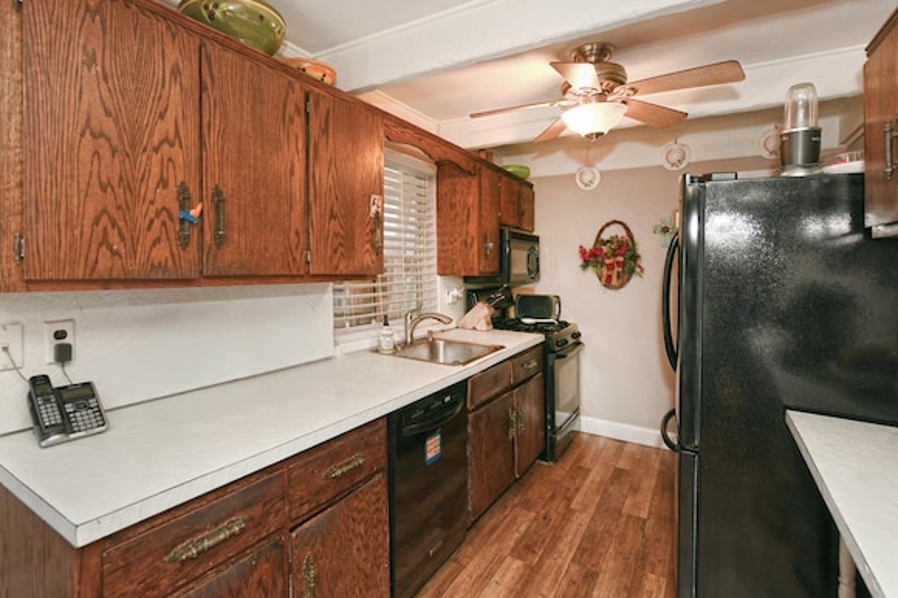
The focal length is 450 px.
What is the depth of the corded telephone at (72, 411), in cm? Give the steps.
Edge pixels: (29, 411), (104, 412)
True size across the line of sight ~ 21.3 cm
Size in pixels = sqrt((104 - 29)**2 + (412 - 411)**2) = 75 px
Distance = focal length * true size / size in pixels = 450 * 21.3 / 75 = 127.8 cm
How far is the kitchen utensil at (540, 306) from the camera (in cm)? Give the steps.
Edge pixels: (514, 308), (561, 308)
True size across the line of sight ~ 38.1 cm
Size in pixels = 561 - 514 = 47 px
Distance = focal length * true size / size in pixels = 450 * 38.1 / 47 = 364.8 cm
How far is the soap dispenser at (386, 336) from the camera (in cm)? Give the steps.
Edge pixels: (387, 315), (386, 353)
True size across the line of sight ~ 21.5 cm
Size in pixels = sqrt((387 - 386)**2 + (353 - 315)**2) = 38 px
Distance = focal length * true size / size in pixels = 450 * 21.5 / 38 = 254.6 cm
